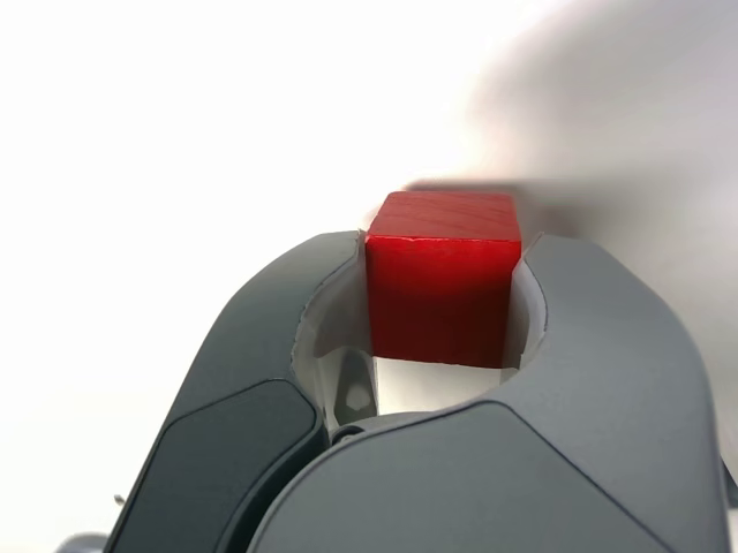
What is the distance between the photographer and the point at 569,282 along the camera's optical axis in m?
0.085

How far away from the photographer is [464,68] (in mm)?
148

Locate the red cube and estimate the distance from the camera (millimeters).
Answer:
(444, 281), 116 millimeters

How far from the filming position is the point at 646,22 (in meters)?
0.133

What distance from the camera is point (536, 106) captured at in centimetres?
14.9

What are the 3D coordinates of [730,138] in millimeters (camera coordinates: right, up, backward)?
(117, 44, -143)

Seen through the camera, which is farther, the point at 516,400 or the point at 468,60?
the point at 468,60

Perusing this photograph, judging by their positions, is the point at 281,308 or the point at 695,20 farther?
the point at 695,20

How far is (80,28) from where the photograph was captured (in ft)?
0.545

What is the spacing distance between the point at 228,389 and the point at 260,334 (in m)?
0.013

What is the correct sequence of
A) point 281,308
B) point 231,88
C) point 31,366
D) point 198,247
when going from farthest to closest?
point 31,366 → point 198,247 → point 231,88 → point 281,308

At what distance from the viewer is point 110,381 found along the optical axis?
250mm

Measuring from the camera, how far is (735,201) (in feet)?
0.493

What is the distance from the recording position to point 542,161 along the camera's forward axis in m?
0.156

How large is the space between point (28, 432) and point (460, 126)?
32.1 centimetres

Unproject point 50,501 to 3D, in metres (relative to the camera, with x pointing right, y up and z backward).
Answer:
(-0.226, -0.161, -0.320)

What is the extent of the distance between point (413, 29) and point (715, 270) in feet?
0.449

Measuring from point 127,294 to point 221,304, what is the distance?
0.164 ft
